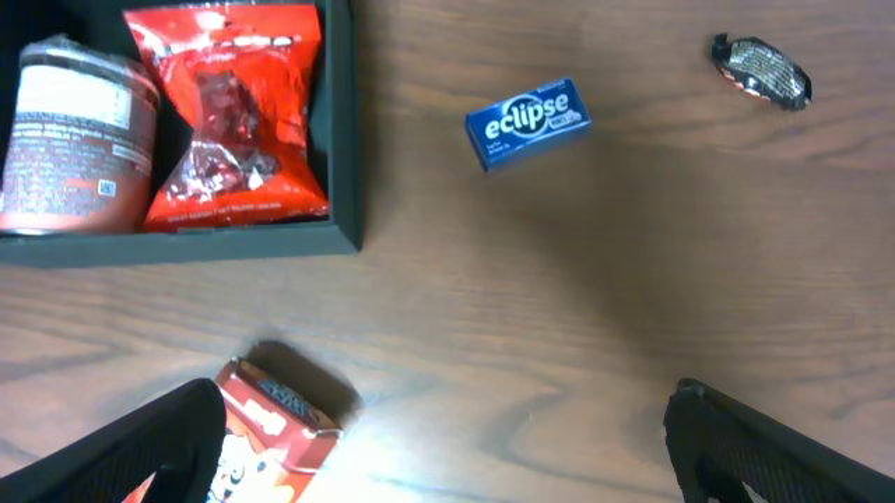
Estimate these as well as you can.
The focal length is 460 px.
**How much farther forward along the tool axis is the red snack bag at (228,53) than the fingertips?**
Approximately 227 mm

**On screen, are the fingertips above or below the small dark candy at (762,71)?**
Below

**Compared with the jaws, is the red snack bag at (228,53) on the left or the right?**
Left

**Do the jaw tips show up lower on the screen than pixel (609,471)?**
No

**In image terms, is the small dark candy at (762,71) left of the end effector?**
No

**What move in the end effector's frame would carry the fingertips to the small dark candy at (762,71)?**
Right by 224 mm, then up by 53 mm, then forward by 271 mm

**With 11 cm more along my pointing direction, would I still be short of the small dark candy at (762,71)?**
Yes

